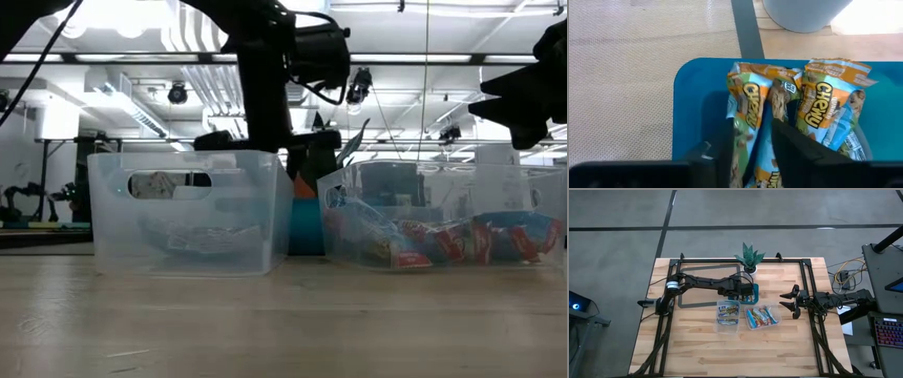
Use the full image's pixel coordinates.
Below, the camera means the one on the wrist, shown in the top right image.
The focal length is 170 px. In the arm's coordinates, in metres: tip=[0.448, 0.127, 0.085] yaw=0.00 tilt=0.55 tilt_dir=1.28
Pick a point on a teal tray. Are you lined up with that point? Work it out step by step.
Teal tray: pixel (689, 83)
Where the gripper would land: (749, 125)
Error right in the image ≈ -0.042 m
Error up in the image ≈ 0.028 m
Image right, in the arm's axes = (cos(yaw), sin(yaw)) = (cos(0.00), sin(0.00)) = (1.000, 0.000)
Image up, in the arm's axes = (-sin(yaw), cos(yaw)) = (0.000, 1.000)
Move = error right * image right + error up * image up = -0.042 * (1.000, 0.000) + 0.028 * (0.000, 1.000) = (-0.042, 0.028) m
New position = tip + move = (0.448, 0.127) + (-0.042, 0.028) = (0.406, 0.155) m
Distance to move = sqrt((-0.042)^2 + 0.028^2) = 0.050 m
Lined up (within 0.02 m)? 0.050 >= 0.02, so no
